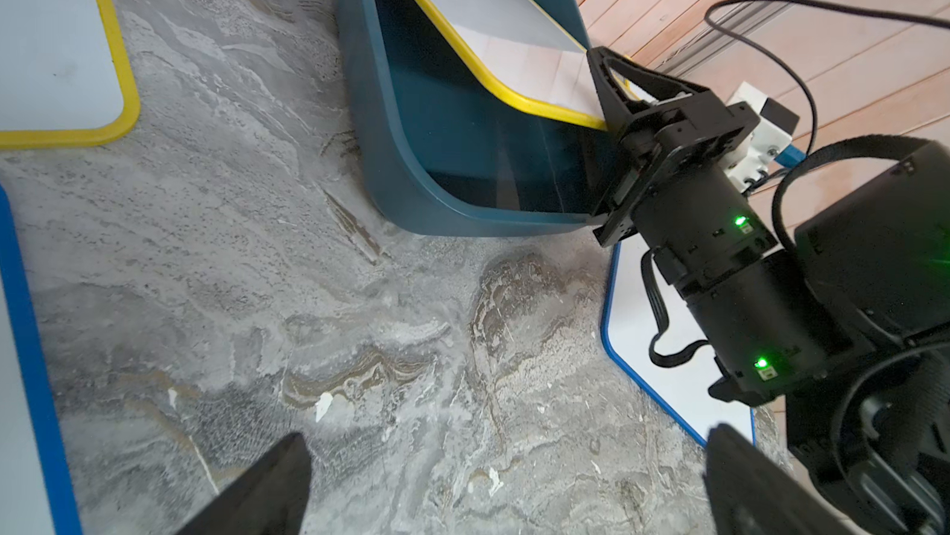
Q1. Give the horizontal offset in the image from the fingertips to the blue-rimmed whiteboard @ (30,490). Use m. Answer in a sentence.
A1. Compared with the fingertips, the blue-rimmed whiteboard @ (30,490) sits off to the side by 0.163 m left.

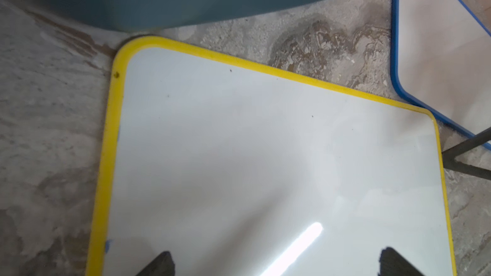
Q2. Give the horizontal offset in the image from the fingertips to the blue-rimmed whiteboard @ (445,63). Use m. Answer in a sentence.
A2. Compared with the fingertips, the blue-rimmed whiteboard @ (445,63) sits off to the side by 0.225 m right.

